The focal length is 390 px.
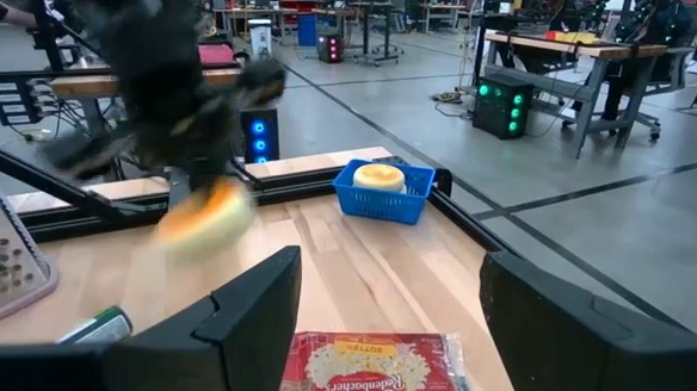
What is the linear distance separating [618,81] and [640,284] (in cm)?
194.0

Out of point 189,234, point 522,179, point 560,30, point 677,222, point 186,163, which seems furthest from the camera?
point 560,30

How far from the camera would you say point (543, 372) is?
74mm

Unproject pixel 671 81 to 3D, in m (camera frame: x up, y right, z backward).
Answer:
(0.931, 2.643, -3.074)

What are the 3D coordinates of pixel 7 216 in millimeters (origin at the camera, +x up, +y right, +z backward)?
(-24, -385, -442)

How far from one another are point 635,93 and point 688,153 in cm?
78.9

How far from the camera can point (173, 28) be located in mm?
251

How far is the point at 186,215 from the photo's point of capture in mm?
280

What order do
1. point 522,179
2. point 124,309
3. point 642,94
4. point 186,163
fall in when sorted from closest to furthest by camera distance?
point 186,163 → point 124,309 → point 522,179 → point 642,94

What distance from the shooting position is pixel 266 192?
68.8cm

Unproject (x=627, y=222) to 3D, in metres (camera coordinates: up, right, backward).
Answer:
(-0.159, 1.644, -2.222)

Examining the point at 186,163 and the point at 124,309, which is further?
the point at 124,309

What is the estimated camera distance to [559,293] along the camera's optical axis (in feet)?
0.243

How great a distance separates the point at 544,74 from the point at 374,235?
3508mm

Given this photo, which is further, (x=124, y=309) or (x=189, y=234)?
(x=124, y=309)

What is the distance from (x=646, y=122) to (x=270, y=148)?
11.294ft

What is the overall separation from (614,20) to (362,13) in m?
3.739

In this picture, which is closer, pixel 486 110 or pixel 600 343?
pixel 600 343

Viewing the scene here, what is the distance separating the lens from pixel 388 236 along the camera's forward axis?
595 millimetres

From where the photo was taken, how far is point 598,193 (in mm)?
2536

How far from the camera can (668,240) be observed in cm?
206.4

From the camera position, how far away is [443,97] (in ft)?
14.832

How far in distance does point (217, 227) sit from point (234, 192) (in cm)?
3.3
